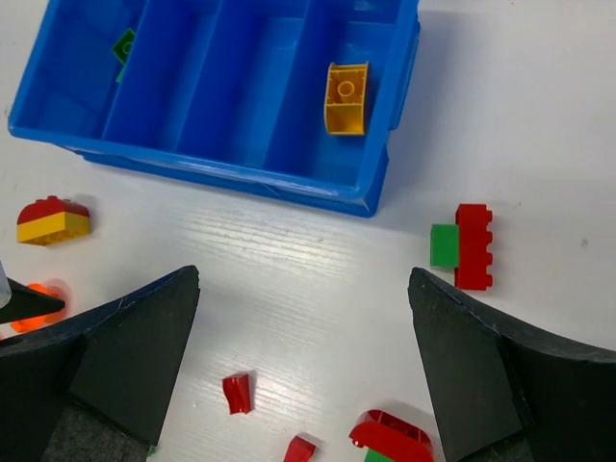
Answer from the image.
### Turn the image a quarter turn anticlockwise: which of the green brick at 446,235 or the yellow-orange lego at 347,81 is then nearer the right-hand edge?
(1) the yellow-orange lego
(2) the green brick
2

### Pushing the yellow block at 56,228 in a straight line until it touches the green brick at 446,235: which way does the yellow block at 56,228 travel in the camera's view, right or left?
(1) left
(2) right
2

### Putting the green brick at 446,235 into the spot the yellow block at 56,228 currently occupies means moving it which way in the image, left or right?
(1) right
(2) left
2

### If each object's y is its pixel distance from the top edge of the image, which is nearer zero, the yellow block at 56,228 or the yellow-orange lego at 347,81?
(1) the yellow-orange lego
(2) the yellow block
1

